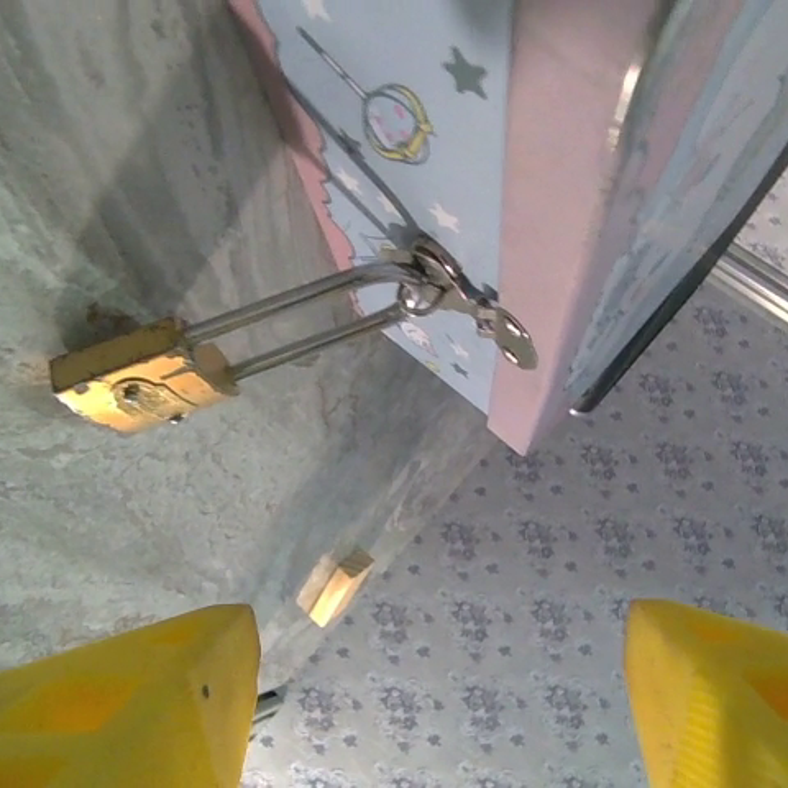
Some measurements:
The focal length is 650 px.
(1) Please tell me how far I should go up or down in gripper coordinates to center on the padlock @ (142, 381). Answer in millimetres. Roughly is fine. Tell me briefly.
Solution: The gripper should go 21 mm up.
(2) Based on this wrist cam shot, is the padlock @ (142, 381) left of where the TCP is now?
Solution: Yes.
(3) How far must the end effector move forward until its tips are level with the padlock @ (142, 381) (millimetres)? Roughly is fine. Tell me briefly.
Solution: Estimated 43 mm.
